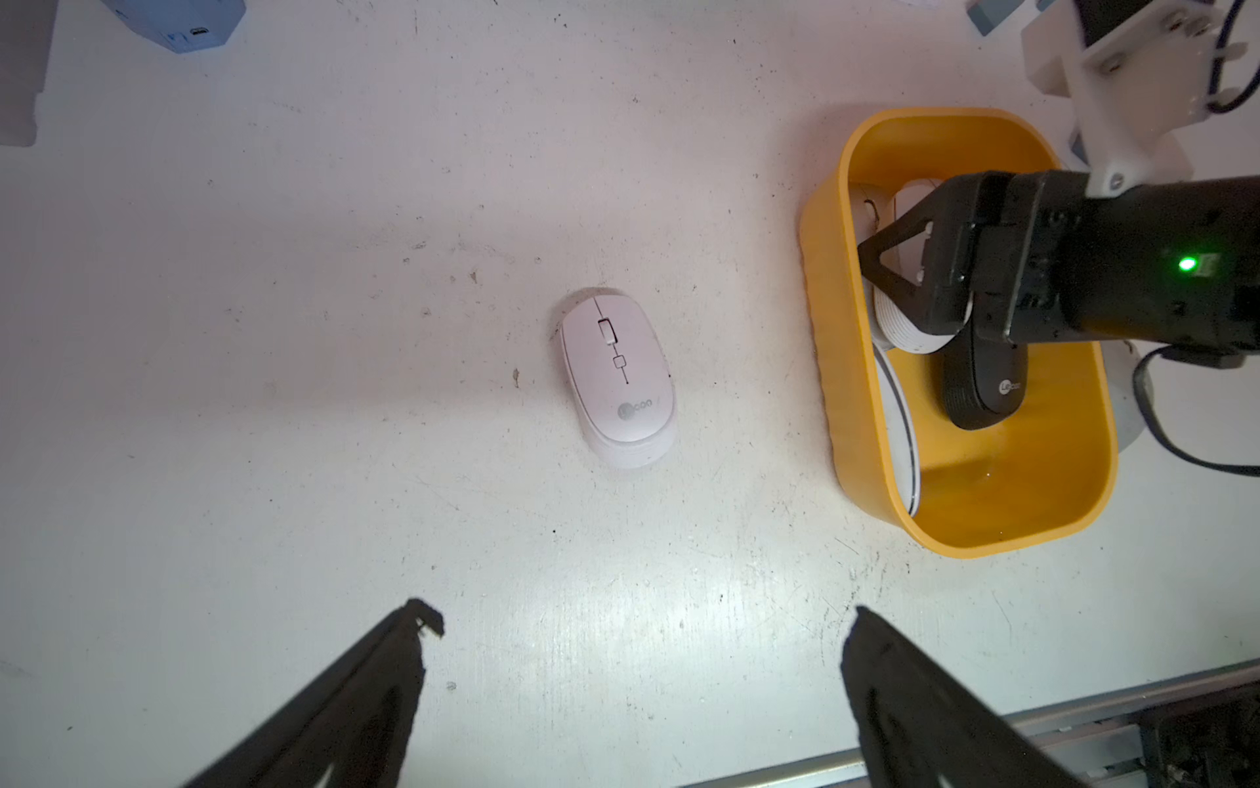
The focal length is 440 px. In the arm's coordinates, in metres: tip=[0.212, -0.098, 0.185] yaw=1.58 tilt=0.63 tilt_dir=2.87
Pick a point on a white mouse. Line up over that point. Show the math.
White mouse: at (614, 359)
Spot straight below the gripper: (574, 518)
Offset right in the picture ≈ 0.020 m
Offset up in the picture ≈ 0.087 m
Picture right, in the arm's axes = (cos(yaw), sin(yaw)) = (cos(1.58), sin(1.58)) = (-0.009, 1.000)
Picture up, in the arm's axes = (-sin(yaw), cos(yaw)) = (-1.000, -0.009)
Move = offset right · picture right + offset up · picture up = 0.020 · (-0.009, 1.000) + 0.087 · (-1.000, -0.009) = (-0.087, 0.019) m
New position = tip + move = (0.212, -0.098) + (-0.087, 0.019) = (0.125, -0.079) m
Distance to move = √((-0.087)² + 0.019²) = 0.089 m
Lined up before the move (within 0.02 m)? 0.089 ≥ 0.02, so no
